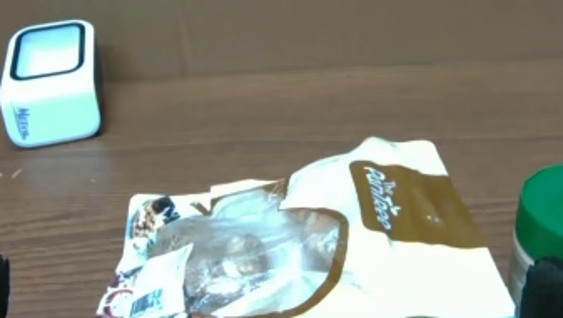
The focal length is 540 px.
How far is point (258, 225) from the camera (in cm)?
32.3
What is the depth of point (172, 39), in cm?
63.7
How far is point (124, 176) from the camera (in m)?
0.468
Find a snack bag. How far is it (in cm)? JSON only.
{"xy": [343, 246], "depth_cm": 27.3}
